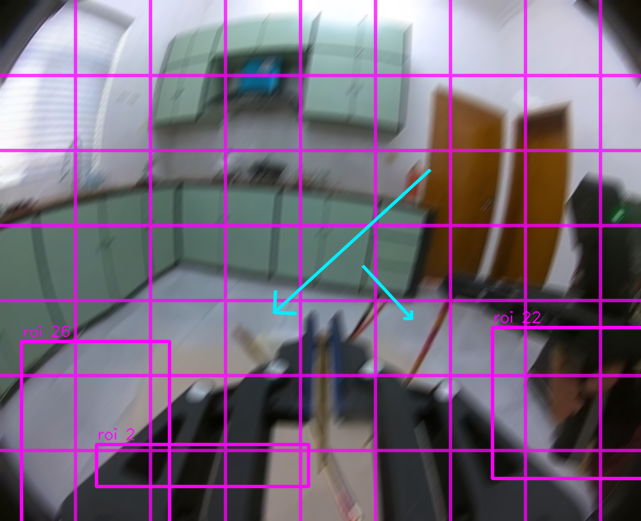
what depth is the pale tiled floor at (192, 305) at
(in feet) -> 4.8 feet
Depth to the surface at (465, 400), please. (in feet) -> 0.2 feet
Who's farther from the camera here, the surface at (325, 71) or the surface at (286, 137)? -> The surface at (286, 137)
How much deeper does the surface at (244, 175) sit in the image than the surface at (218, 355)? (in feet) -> 5.9 feet
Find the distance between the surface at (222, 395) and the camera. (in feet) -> 0.2 feet
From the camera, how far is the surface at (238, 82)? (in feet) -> 6.3 feet
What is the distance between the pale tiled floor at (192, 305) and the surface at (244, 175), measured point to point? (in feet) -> 4.5 feet
